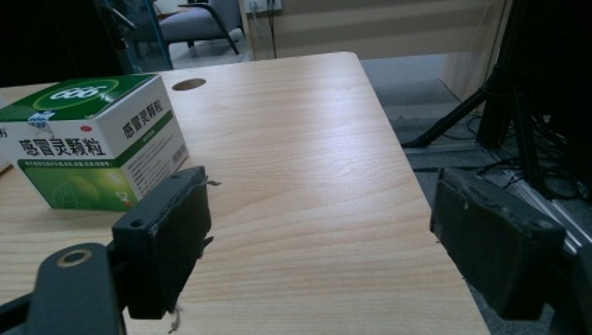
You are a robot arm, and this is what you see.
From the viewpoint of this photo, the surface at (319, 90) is 366 millimeters away.
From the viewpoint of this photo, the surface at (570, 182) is 1043 millimeters away.
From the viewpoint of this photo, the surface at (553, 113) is 1122 millimeters away.
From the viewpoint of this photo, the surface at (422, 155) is 1272 millimeters away.
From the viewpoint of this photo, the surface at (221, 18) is 3079 millimeters away.
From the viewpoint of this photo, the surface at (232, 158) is 260 millimeters away.
